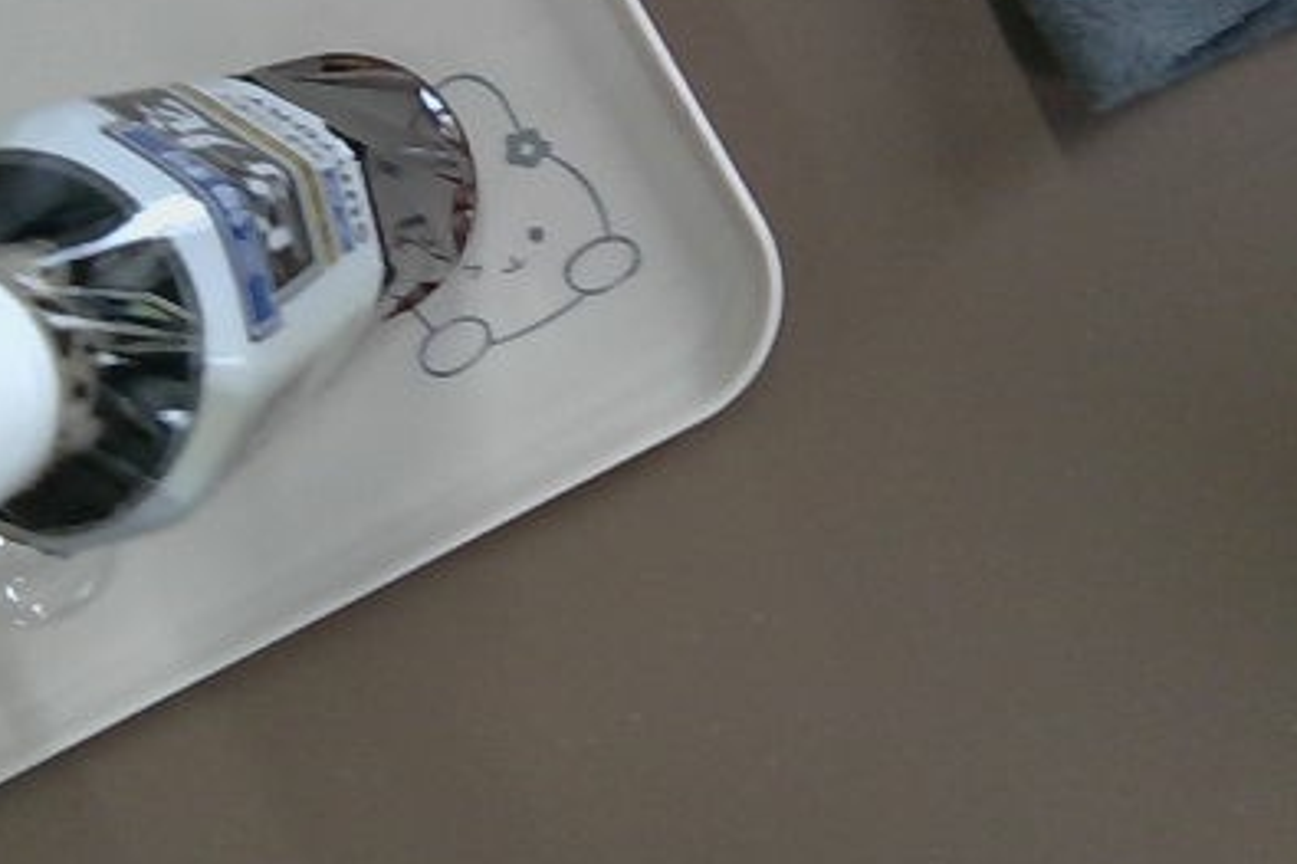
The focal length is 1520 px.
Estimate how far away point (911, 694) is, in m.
0.367
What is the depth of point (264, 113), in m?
0.248
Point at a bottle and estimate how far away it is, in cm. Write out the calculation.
Location: (87, 290)
Opposite edges: (58, 107), (172, 518)
Apparent span = sqrt((172 - 58)**2 + (518 - 107)**2) = 427 px
True span ~ 5.7 cm
Distance from the camera = focal length * true span / apparent span = 1520 * 5.7 / 427 = 20.3 cm
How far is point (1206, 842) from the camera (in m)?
0.360
